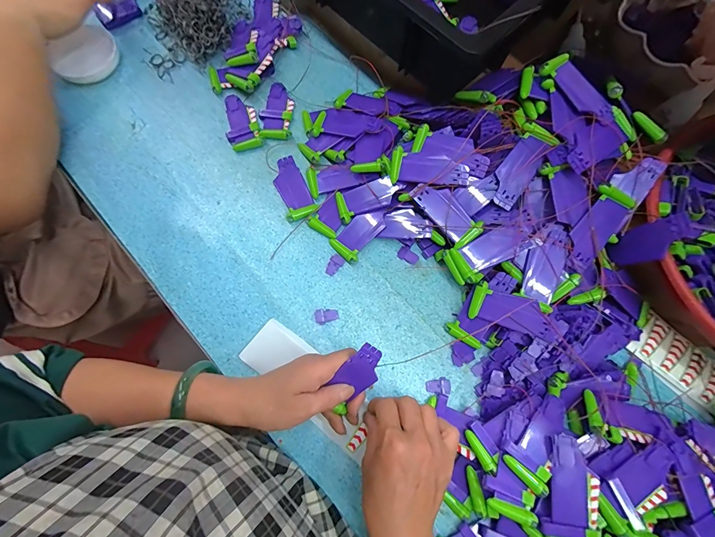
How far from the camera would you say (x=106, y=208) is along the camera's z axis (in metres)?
0.420

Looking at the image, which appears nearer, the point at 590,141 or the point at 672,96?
the point at 590,141

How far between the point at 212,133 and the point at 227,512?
43.3 centimetres

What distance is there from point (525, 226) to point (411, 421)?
0.778 ft

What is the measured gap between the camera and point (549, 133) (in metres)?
0.343

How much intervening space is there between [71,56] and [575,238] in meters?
0.715

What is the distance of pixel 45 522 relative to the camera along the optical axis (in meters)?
0.169

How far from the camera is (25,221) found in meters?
0.400

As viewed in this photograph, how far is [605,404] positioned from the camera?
0.334 meters

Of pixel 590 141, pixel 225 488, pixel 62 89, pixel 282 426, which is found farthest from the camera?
pixel 62 89

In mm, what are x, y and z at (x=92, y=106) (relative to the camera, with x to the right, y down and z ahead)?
(-374, -229, 462)

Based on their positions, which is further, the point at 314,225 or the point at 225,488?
the point at 314,225

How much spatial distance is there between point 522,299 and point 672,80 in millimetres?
298

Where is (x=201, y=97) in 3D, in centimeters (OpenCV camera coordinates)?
(-22.4, -24.6, 47.0)

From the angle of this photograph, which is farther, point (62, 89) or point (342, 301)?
point (62, 89)

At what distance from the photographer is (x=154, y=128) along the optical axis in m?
0.452

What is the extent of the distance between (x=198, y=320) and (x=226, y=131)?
0.254 meters

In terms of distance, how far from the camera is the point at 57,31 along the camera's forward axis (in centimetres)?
41.3

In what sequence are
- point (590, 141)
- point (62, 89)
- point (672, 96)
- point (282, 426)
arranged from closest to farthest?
point (282, 426)
point (590, 141)
point (672, 96)
point (62, 89)

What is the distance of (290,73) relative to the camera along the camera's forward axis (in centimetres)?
47.8

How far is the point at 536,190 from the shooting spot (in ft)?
1.196

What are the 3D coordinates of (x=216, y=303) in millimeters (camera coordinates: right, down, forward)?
(-168, 42, 390)

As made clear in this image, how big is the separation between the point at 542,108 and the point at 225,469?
45.5 centimetres
